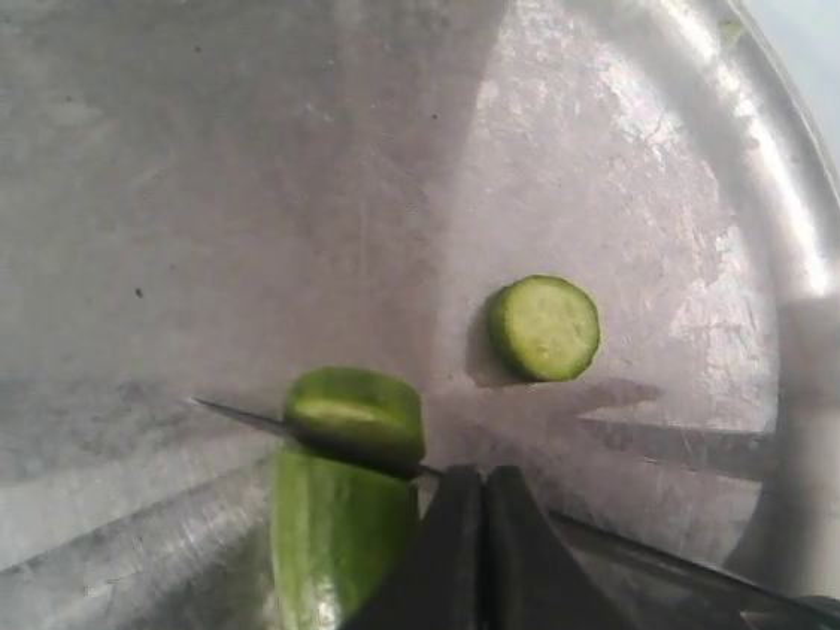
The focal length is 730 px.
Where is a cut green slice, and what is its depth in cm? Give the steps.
Pixel: (542, 320)
Edge pixels: (488, 327), (599, 327)
Apparent size = 599 - 488 = 111 px
Physical size ≈ 2.1 cm
Distance = focal length · physical size / apparent size = 730 · 2.1 / 111 = 13.8 cm
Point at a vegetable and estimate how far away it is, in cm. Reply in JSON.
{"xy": [343, 518], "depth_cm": 10.6}
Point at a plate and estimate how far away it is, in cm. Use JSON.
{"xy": [254, 193], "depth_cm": 12.6}
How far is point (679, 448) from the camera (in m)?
0.157
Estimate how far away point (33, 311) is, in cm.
10.9
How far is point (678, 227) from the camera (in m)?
0.166
